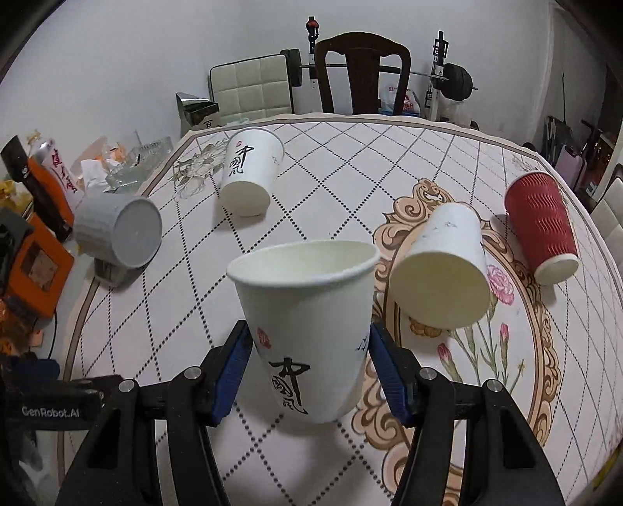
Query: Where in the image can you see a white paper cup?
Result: <307, 318>
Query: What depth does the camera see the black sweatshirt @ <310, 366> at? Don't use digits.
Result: Can't see any black sweatshirt
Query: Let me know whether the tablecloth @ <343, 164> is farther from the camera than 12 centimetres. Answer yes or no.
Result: Yes
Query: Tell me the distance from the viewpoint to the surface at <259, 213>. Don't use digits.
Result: Twenty-four centimetres
